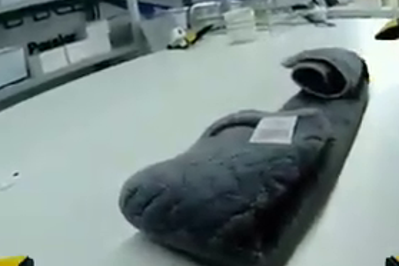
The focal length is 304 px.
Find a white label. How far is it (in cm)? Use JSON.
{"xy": [273, 129], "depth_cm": 22.6}
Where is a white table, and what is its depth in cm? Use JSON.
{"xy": [30, 216], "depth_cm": 25.7}
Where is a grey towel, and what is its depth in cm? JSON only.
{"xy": [245, 173], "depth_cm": 18.0}
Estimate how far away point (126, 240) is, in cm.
21.3
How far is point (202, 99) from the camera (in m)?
0.52
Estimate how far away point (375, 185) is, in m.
0.22
